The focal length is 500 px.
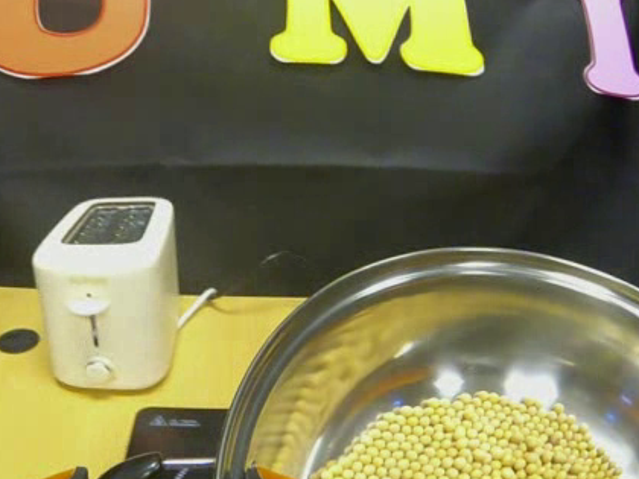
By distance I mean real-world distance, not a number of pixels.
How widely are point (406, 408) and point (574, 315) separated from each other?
0.12 metres

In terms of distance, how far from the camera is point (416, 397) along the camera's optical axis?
23.9 centimetres

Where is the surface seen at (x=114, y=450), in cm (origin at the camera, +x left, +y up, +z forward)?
(15.3, -19.3, 32.7)

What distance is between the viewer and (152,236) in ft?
1.43

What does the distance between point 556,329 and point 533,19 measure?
71.7 centimetres

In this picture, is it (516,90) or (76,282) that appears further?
(516,90)

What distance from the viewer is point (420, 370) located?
0.24 meters

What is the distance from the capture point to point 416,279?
0.764 feet

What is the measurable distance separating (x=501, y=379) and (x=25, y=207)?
68.1 cm

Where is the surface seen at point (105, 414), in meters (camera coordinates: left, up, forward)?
(0.181, -0.178, 0.373)

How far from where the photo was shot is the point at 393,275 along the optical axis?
0.23 metres

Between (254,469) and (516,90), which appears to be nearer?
(254,469)

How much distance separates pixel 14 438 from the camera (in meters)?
0.31

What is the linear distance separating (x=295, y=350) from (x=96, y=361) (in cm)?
28.6

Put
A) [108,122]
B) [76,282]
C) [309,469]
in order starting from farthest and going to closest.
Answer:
[108,122] → [76,282] → [309,469]

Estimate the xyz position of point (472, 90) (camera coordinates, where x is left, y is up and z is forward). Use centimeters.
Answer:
(-26.3, 26.9, 73.7)

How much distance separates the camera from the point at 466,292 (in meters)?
0.25

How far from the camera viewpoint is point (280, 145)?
2.325 feet

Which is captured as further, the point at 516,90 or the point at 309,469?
the point at 516,90

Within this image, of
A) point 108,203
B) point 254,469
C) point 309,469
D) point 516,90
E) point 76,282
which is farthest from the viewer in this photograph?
point 516,90

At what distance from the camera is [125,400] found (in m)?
0.40

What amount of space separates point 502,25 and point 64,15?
0.69 m

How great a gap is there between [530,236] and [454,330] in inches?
24.72
